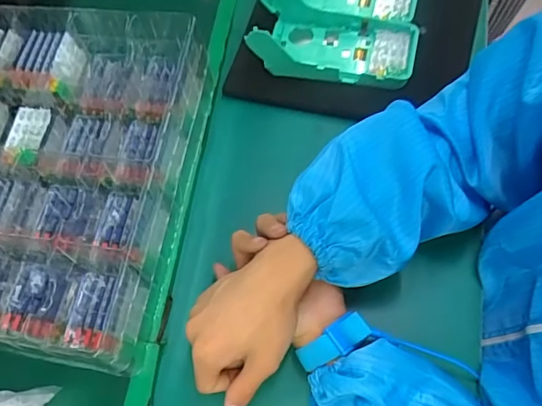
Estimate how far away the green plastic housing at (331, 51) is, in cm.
50.2
